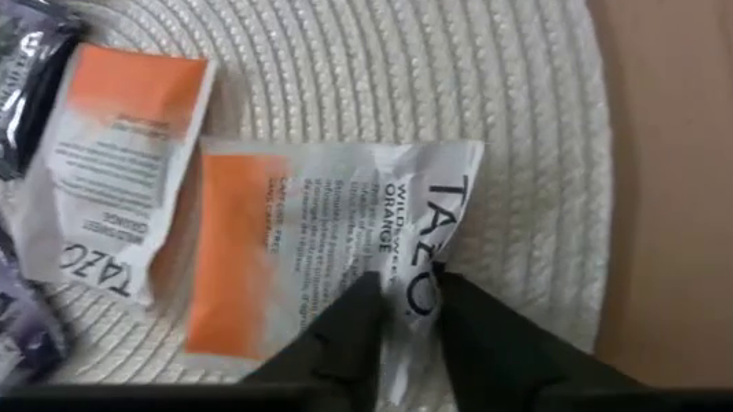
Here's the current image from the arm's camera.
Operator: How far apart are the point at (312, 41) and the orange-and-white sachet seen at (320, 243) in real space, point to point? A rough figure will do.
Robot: Around 0.06 m, point to point.
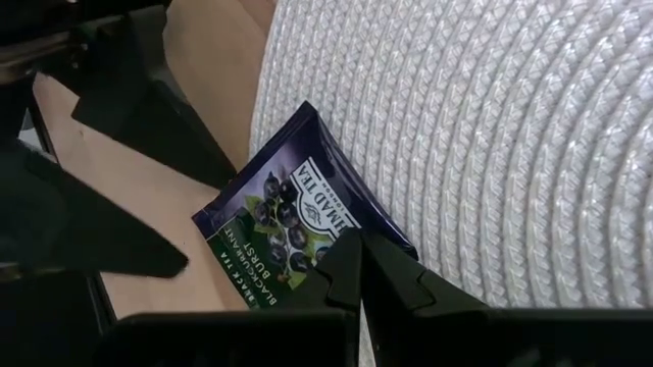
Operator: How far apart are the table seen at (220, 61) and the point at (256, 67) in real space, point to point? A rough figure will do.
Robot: Around 0.02 m, point to point.
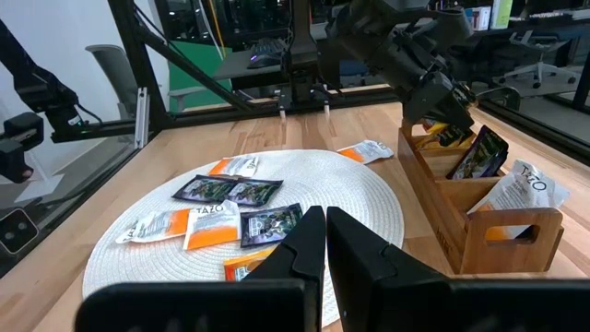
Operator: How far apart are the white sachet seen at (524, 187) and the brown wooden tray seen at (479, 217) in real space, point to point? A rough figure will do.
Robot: Around 0.08 m, point to point.
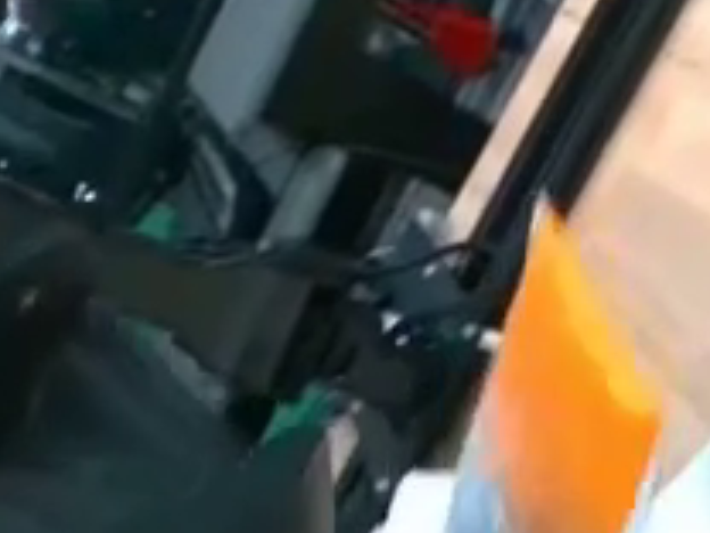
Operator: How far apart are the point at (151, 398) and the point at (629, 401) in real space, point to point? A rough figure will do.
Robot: Around 0.09 m, point to point.
